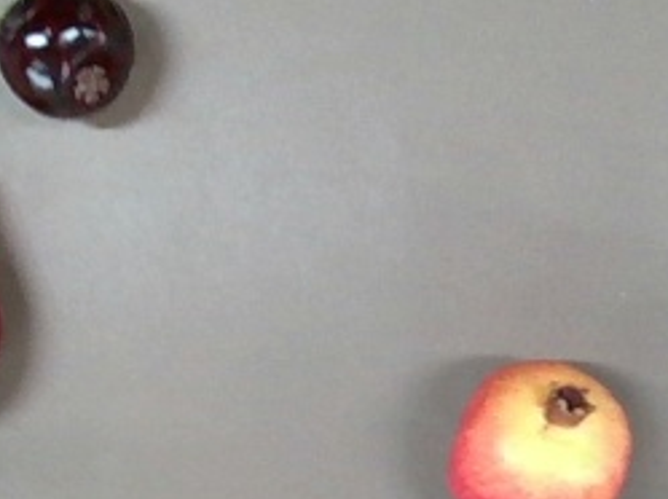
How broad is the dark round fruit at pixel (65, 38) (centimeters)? 5.7 centimeters.
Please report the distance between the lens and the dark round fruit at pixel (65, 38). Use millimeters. 449 millimeters.
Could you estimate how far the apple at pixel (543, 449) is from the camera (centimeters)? 41.5 centimeters.
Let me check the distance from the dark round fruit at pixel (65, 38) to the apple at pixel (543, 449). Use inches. 10.6 inches.
